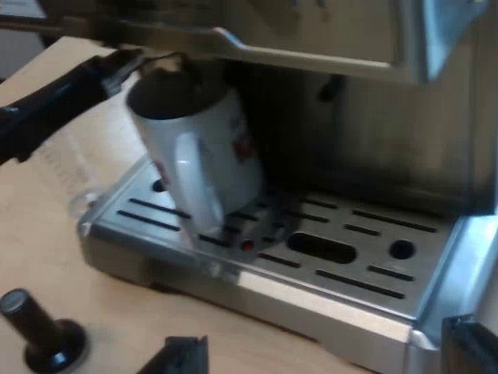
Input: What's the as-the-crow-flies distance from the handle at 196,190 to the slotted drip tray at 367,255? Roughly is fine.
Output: My estimate is 128 millimetres.
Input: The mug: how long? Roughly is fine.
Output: 115 millimetres, roughly.
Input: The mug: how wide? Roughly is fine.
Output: 75 millimetres or so.
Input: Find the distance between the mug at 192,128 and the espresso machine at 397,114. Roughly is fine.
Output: It comes to 142 millimetres.
